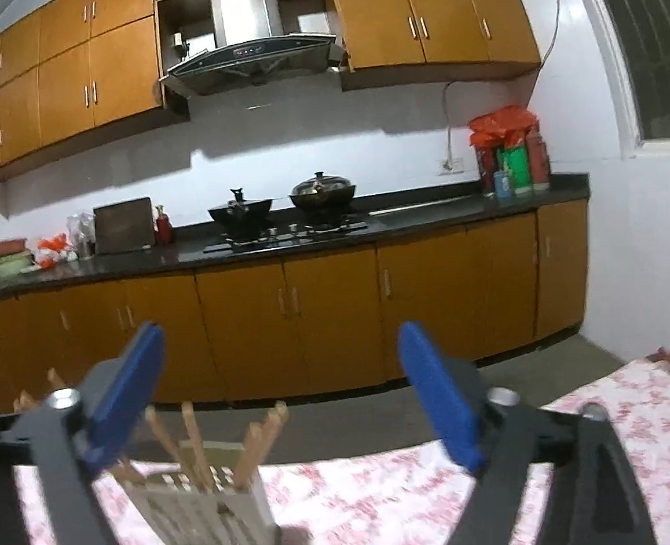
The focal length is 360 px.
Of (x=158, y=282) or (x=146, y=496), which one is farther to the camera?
(x=158, y=282)

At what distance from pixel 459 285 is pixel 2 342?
7.409 ft

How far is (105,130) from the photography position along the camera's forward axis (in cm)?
149.7

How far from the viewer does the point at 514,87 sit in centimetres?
182.7

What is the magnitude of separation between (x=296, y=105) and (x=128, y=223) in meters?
1.19

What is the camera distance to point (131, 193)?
71.90 inches

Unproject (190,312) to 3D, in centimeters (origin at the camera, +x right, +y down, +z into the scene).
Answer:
(-61.5, 18.1, 143.8)

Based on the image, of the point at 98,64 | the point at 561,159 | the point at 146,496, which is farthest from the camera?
the point at 561,159

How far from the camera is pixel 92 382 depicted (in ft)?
0.26

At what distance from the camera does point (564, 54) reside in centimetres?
127.9

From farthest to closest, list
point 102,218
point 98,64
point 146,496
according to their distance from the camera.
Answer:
point 102,218, point 98,64, point 146,496

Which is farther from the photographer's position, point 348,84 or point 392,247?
point 348,84

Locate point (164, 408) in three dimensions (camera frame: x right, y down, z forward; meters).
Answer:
(-0.838, 0.720, 1.580)

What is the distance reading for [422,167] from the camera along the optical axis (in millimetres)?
1928

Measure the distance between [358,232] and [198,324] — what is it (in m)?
0.79

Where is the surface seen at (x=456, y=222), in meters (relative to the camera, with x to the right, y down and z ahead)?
(0.517, -0.199, 1.434)

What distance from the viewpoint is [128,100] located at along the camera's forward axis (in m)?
1.37

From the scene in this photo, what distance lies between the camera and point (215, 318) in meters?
1.45

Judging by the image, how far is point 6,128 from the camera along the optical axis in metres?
1.30

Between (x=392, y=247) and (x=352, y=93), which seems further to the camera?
(x=352, y=93)

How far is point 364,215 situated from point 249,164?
68.6 cm

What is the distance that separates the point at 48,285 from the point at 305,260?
1310mm

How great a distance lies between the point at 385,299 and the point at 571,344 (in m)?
1.14
